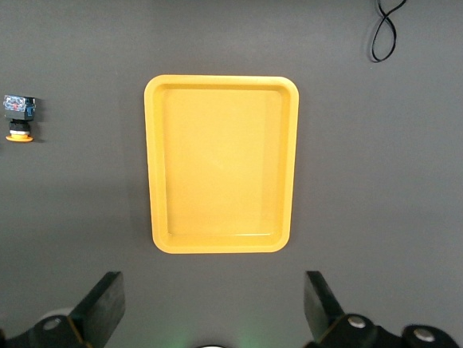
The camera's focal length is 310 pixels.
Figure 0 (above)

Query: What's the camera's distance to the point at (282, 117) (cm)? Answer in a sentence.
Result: The image puts the point at (282, 117) at a depth of 57.0 cm.
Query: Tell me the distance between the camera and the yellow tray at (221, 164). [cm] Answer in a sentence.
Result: The yellow tray at (221, 164) has a depth from the camera of 58.8 cm.
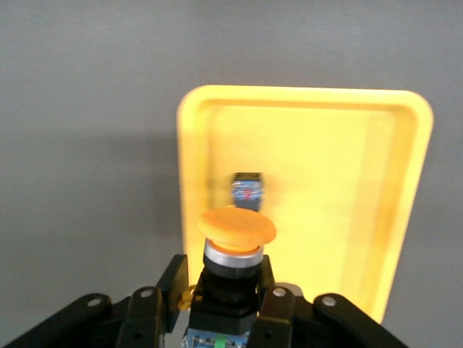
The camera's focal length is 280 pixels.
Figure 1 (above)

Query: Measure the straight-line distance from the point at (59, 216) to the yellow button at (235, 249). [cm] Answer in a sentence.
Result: The estimated distance from the yellow button at (235, 249) to the point at (59, 216) is 37.1 cm.
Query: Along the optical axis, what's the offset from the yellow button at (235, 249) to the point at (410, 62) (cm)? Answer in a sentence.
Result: In this image, the point at (410, 62) is behind the yellow button at (235, 249) by roughly 16.7 cm.
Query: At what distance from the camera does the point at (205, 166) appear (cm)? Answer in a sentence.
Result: The distance from the camera to the point at (205, 166) comes out to 34.6 cm.
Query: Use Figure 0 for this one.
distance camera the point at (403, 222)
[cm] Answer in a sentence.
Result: In camera coordinates, the point at (403, 222) has a depth of 64.5 cm.
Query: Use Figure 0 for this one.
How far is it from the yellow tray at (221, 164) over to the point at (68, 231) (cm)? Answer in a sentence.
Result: The yellow tray at (221, 164) and the point at (68, 231) sit about 33.3 cm from each other.
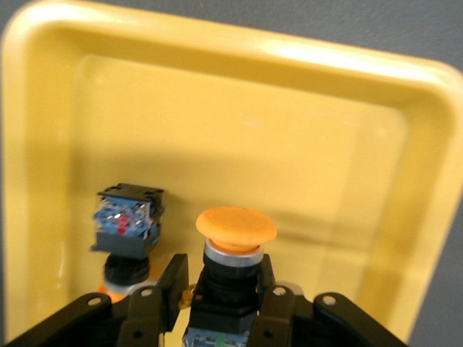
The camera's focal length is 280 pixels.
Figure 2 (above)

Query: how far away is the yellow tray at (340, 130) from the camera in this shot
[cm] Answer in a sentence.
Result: In camera coordinates, the yellow tray at (340, 130) has a depth of 18.1 cm.
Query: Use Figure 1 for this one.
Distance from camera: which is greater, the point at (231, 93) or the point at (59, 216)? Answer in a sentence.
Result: Of the point at (231, 93) and the point at (59, 216), the one farther from the camera is the point at (59, 216).
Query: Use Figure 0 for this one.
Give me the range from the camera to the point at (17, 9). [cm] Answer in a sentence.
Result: The estimated depth of the point at (17, 9) from the camera is 50.2 cm.
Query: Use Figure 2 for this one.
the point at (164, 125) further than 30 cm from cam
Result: no
